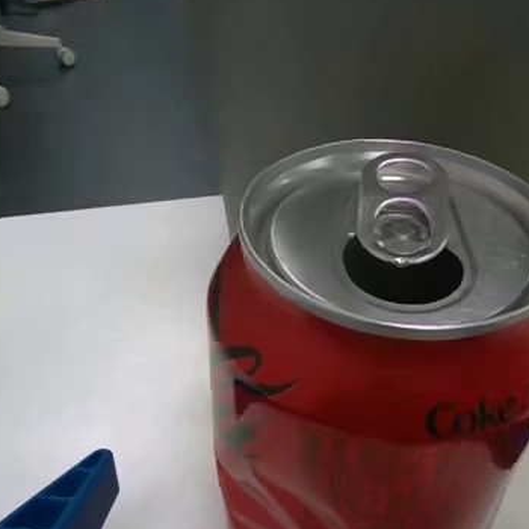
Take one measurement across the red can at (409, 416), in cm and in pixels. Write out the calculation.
True size ≈ 5.5 cm
Endpoints: (212, 339), (517, 458)
Size in pixels = sqrt((517 - 212)^2 + (458 - 339)^2) = 327 px
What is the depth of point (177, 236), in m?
0.290
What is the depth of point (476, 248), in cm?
9.8
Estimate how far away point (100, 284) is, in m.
0.261
